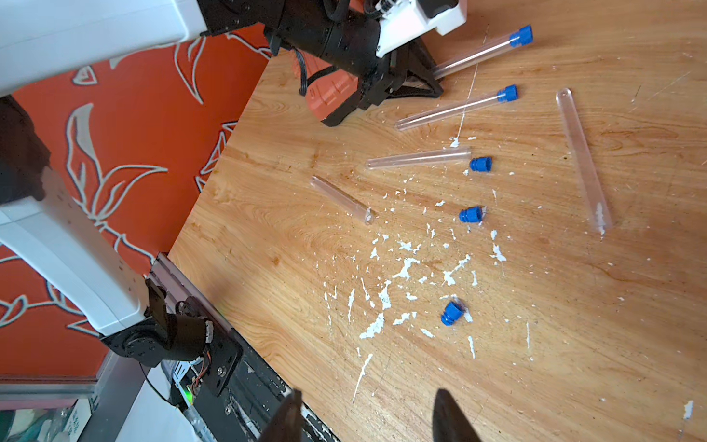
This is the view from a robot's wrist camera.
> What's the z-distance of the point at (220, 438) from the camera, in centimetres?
44.9 centimetres.
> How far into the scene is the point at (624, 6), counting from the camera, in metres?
0.331 metres.
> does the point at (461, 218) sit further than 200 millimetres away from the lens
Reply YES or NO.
YES.
